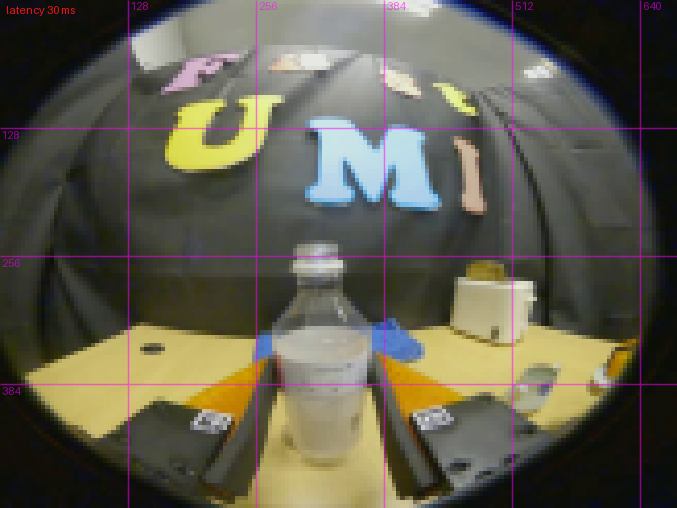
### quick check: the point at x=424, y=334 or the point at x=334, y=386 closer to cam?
the point at x=334, y=386

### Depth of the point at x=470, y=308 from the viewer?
around 498 mm

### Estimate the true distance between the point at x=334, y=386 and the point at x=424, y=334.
around 519 mm

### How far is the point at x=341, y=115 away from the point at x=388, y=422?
around 731 mm

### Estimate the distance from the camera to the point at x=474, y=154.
around 671 mm

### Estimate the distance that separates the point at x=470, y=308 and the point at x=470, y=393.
around 303 mm

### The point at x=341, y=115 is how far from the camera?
around 553 mm

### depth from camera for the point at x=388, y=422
around 67 mm

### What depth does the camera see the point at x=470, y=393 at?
around 238 mm

